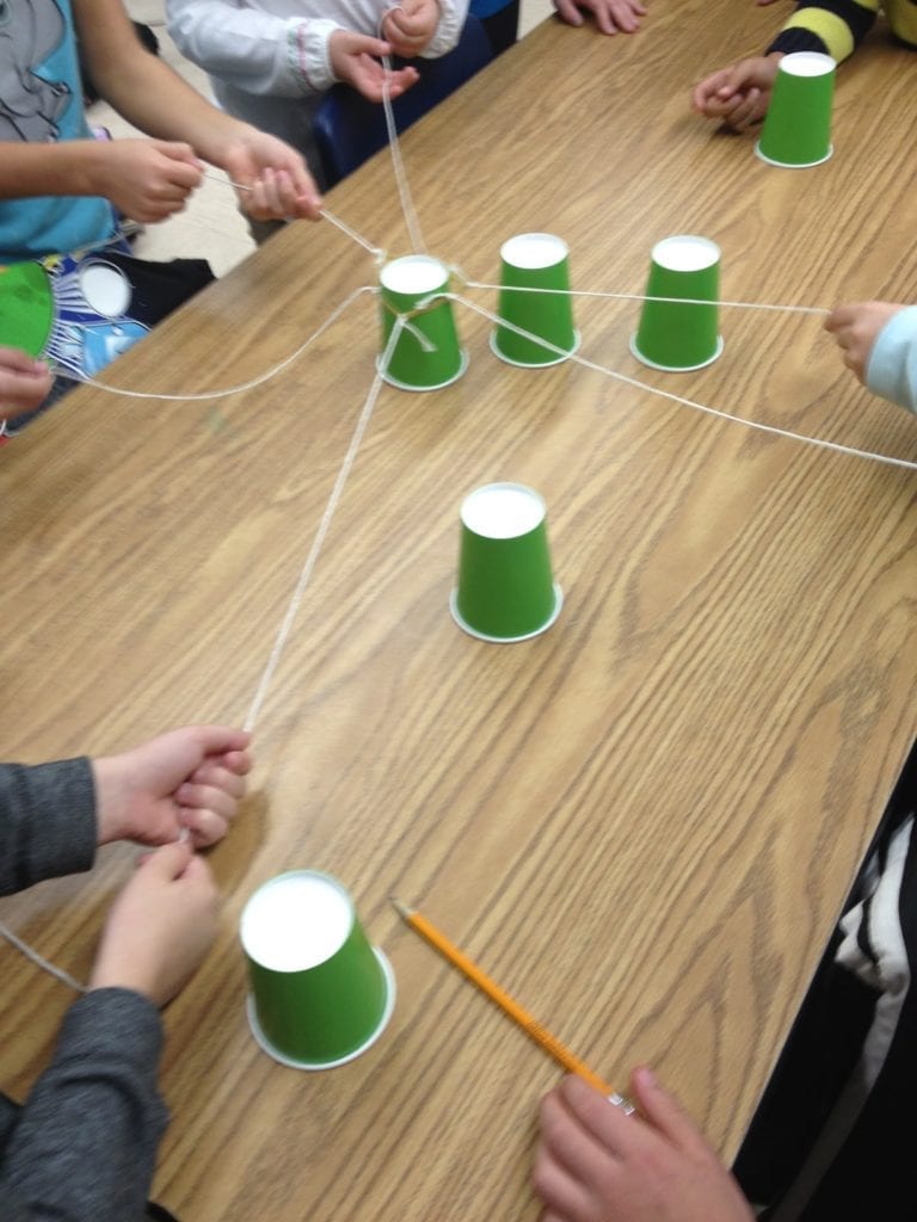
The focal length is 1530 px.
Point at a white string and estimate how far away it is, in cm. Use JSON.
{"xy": [324, 529], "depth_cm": 105.1}
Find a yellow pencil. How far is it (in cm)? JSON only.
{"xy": [506, 1004], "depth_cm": 81.0}
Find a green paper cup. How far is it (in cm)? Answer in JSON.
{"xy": [313, 973], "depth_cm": 77.5}
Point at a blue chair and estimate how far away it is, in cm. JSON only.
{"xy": [367, 118], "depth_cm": 149.6}
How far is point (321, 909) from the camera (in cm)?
81.2
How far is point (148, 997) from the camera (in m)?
0.805
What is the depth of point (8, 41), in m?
1.390
